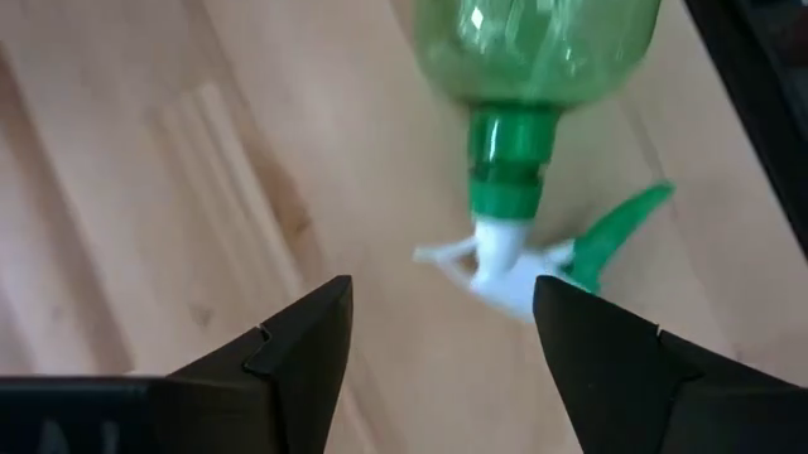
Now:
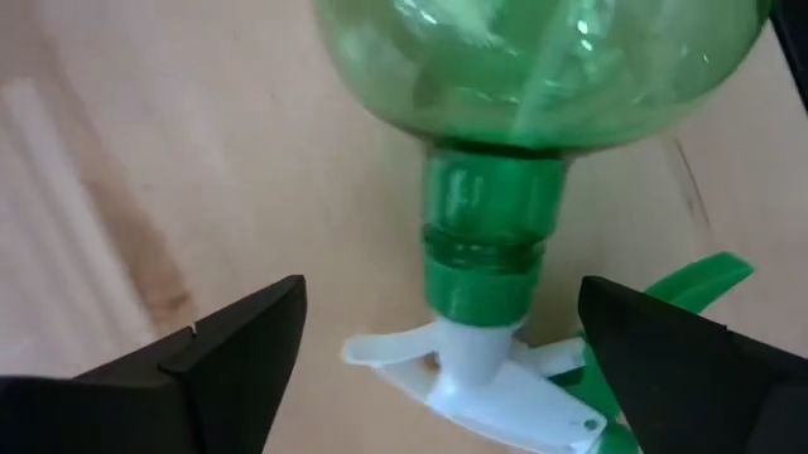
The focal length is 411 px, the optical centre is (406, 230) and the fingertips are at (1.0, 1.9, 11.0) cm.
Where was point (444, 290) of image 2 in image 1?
[480, 199]
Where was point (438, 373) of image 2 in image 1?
[477, 268]
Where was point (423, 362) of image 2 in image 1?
[467, 263]
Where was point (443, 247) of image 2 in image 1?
[481, 172]
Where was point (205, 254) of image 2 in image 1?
[321, 191]
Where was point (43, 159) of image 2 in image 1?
[218, 130]
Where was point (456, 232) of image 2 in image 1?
[488, 161]
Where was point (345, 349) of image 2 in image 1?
[414, 254]
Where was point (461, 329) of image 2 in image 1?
[495, 223]
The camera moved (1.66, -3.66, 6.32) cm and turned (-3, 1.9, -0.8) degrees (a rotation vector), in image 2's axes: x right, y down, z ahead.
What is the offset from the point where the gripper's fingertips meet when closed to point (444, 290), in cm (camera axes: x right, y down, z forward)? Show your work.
In image 1: (480, 199)
Lens distortion: small
Corrected for the turn = (480, 199) rotated by (3, -1.9, 0.8) degrees = (467, 178)
Parallax in y = 178 - 290 = -112 px
Pixels from centre = 178 - 230 = -52 px
Depth = (focal length * move down - pixels from centre * move ahead) / parallax = (411 * (-3.66) - (-52) * 6.32) / (-112) = (-1504.26 - (-328.64)) / (-112) = -1175.62 / (-112) = 10.5 cm
Right of the camera = (x - centre x) * depth / focal length = (444 - 406) * 10.5 / 411 = 1.0 cm
Down from the camera = (y - centre y) * depth / focal length = (290 - 230) * 10.5 / 411 = 1.5 cm
From the fingertips = (right, down, depth) - fingertips = (1.0, 1.5, 10.5) - (1.0, 1.9, 11.0) = (0.0, -0.4, -0.5) cm
Between the fingers? yes
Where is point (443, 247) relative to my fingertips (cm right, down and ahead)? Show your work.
In image 1: (481, 172)
Lens distortion: small
Corrected for the turn = (481, 172) rotated by (3, -1.9, 0.8) degrees = (469, 151)
Parallax in y = 151 - 247 = -96 px
Pixels from centre = 151 - 230 = -79 px
Depth = (focal length * move down - pixels from centre * move ahead) / parallax = (411 * (-3.66) - (-79) * 6.32) / (-96) = (-1504.26 - (-499.28)) / (-96) = -1004.98 / (-96) = 10.5 cm
Right of the camera = (x - centre x) * depth / focal length = (443 - 406) * 10.5 / 411 = 0.9 cm
Down from the camera = (y - centre y) * depth / focal length = (247 - 230) * 10.5 / 411 = 0.4 cm
From the fingertips = (right, down, depth) - fingertips = (0.9, 0.4, 10.5) - (1.0, 1.9, 11.0) = (-0.1, -1.5, -0.5) cm
Between the fingers? maybe
